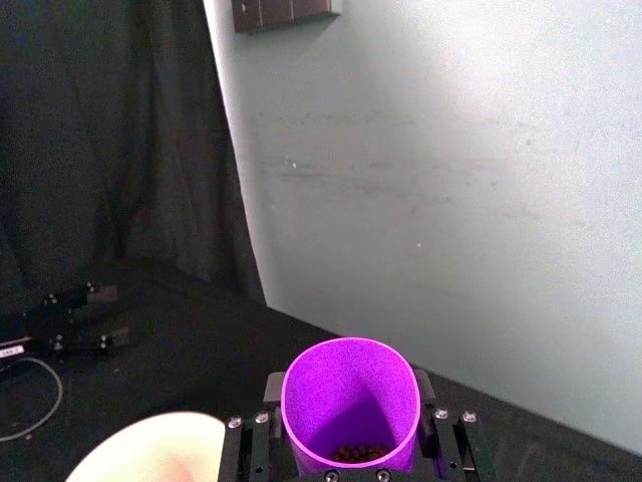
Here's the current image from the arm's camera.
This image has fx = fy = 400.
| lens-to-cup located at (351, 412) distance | 17.0 centimeters |
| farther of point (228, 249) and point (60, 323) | point (228, 249) |
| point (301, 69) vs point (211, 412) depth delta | 36.6 centimeters |
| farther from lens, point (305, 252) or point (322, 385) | point (305, 252) |
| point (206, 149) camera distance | 94.7 centimeters |
